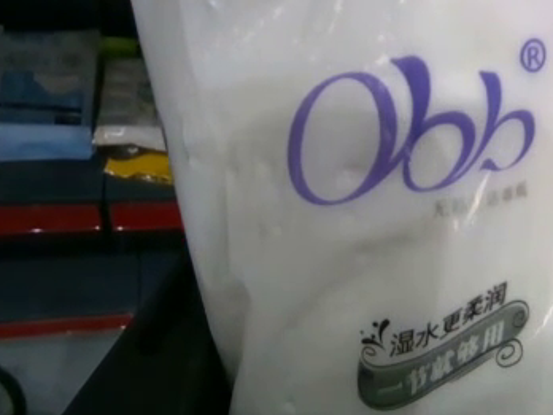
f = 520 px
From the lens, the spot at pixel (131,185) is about 72.1cm away.
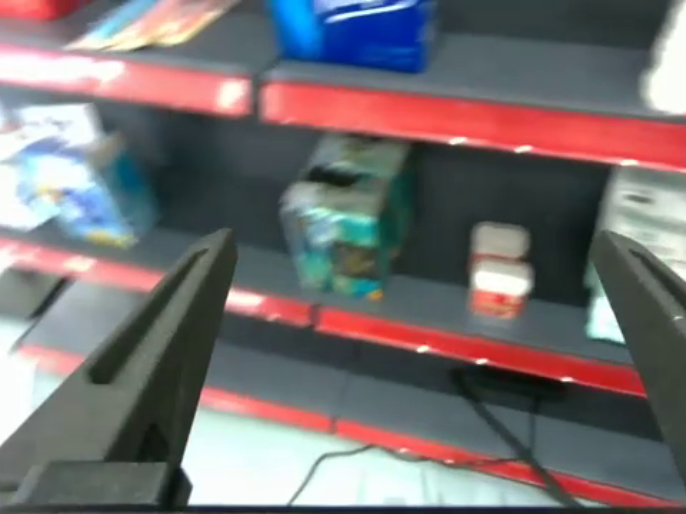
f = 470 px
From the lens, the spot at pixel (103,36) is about 55.0cm away.
